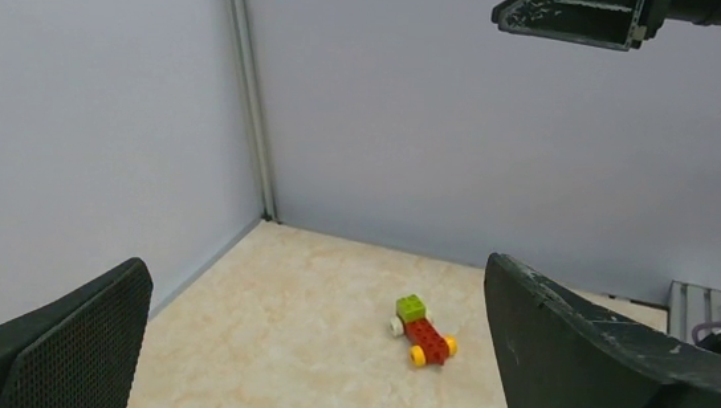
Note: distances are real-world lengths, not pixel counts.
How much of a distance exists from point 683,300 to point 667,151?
0.22 meters

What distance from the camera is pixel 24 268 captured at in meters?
0.70

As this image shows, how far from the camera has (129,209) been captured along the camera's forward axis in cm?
84.5

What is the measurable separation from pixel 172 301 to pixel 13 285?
10.85 inches

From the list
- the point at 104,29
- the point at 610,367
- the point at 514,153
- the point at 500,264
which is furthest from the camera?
the point at 514,153

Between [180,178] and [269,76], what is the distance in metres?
0.25

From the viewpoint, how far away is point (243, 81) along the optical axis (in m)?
1.04

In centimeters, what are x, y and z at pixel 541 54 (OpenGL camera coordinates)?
(25.1, 20.9, -81.9)

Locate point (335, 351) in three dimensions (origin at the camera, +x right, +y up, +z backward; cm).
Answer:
(-3.7, -20.8, -81.1)

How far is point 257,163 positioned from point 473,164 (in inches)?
16.83

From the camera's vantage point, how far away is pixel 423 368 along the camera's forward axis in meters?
0.78

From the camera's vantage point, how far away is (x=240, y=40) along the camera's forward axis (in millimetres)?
1004

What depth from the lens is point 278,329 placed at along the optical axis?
85.6 cm

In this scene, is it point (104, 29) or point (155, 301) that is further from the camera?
point (155, 301)

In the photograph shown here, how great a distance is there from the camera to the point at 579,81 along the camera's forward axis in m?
0.81

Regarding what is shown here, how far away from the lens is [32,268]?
0.71 meters

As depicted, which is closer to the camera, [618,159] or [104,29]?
[104,29]

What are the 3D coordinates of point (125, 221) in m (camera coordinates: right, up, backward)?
(-0.357, -0.027, -0.842)

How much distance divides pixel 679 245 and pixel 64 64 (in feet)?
2.93

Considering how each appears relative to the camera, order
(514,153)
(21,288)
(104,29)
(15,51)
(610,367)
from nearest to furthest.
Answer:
1. (610,367)
2. (15,51)
3. (21,288)
4. (104,29)
5. (514,153)

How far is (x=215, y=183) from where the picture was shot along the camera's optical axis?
102.5 cm

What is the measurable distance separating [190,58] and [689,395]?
0.93m

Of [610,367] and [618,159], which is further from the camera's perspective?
[618,159]
